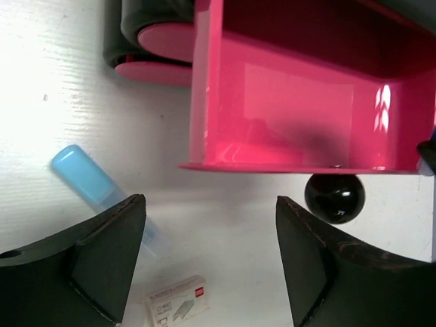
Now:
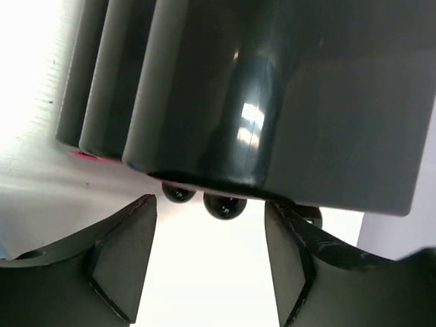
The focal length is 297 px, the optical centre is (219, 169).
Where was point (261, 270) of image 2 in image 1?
hidden
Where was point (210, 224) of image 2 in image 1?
hidden
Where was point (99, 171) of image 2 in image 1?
[168, 102]
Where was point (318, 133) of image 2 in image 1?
out of view
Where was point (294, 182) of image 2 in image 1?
out of view
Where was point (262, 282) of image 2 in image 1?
hidden
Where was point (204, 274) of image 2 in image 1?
[284, 191]
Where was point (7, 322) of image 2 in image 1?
on the gripper
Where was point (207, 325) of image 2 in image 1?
hidden
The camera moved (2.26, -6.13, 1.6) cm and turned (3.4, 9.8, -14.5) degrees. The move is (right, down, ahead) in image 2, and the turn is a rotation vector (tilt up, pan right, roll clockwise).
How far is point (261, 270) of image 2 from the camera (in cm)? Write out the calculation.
In image 1: hidden, so can't triangulate
Estimated depth ≈ 39.7 cm
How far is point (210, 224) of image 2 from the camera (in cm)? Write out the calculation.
In image 1: hidden, so can't triangulate
Estimated depth ≈ 32.8 cm
